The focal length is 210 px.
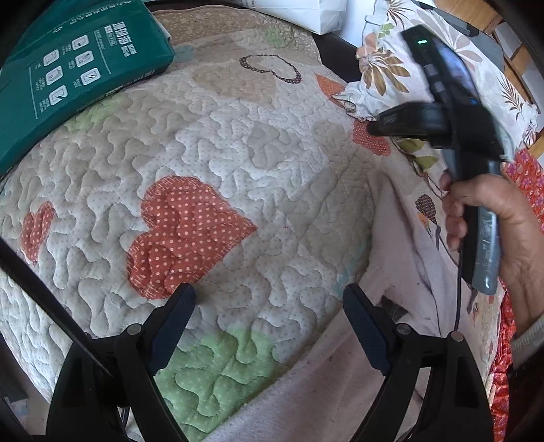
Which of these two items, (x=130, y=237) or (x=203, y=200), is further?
(x=203, y=200)

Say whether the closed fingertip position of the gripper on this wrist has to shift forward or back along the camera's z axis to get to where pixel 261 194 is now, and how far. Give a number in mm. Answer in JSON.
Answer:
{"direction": "forward", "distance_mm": 40}

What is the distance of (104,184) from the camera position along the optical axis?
12.0 cm

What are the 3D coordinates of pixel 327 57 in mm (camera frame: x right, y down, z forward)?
(147, -425, 378)

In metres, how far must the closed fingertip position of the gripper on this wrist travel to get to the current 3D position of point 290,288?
0.03

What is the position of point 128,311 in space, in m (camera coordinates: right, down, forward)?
(-0.087, 0.052, 0.100)

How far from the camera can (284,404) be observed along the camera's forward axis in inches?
3.97

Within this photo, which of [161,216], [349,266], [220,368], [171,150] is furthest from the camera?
[349,266]

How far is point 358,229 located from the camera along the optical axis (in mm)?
207

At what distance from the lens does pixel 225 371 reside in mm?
106

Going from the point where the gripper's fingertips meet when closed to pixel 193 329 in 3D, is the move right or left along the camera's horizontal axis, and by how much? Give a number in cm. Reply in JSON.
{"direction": "left", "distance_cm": 4.5}

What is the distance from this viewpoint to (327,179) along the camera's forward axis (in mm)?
212

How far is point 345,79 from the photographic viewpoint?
378mm

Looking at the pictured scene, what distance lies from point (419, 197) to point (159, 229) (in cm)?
37.0

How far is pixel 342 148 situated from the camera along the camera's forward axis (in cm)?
24.6

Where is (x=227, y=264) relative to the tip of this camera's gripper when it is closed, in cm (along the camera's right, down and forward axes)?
(-2.7, -1.1, 0.4)

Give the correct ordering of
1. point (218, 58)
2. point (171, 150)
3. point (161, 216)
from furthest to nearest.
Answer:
1. point (218, 58)
2. point (171, 150)
3. point (161, 216)

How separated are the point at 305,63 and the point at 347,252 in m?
0.39

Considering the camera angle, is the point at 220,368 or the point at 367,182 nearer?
the point at 220,368

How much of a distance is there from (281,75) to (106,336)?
0.38 metres

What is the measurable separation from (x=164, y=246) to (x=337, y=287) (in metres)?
0.14

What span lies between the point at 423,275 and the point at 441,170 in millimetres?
259

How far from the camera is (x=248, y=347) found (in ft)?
0.39

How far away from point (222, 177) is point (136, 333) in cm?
13.2

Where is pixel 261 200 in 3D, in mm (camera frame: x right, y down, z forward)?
(-6, -22, 168)

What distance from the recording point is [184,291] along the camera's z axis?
0.10 metres

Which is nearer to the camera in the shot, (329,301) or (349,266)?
(329,301)
